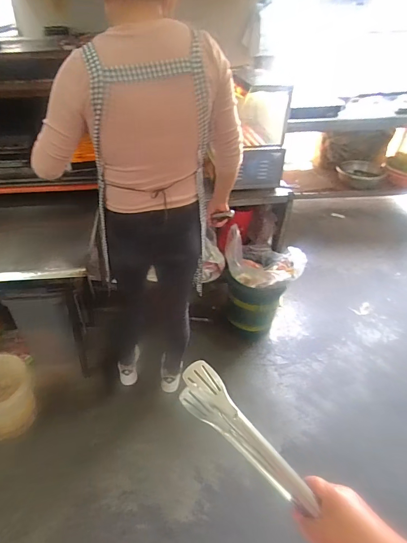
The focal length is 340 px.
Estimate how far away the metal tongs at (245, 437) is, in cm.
48.4
